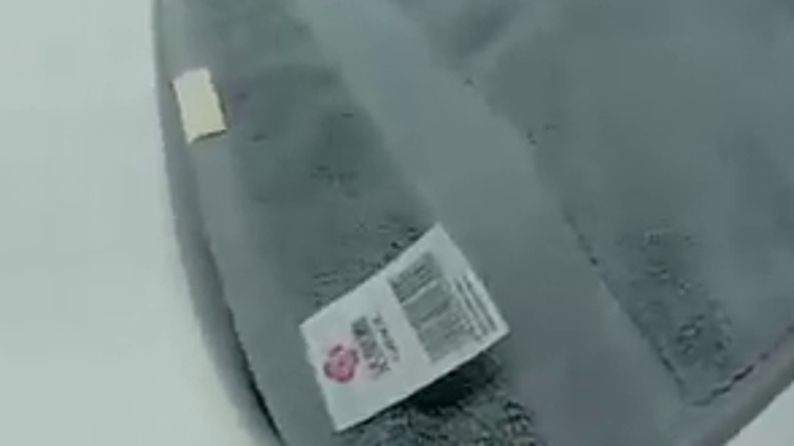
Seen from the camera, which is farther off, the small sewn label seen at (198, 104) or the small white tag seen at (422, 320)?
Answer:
The small sewn label
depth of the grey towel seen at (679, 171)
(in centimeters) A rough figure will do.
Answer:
17 centimeters
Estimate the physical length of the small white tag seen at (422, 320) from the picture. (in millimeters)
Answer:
46 millimeters
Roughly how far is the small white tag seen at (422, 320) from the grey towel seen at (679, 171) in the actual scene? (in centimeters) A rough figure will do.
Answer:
11 centimeters
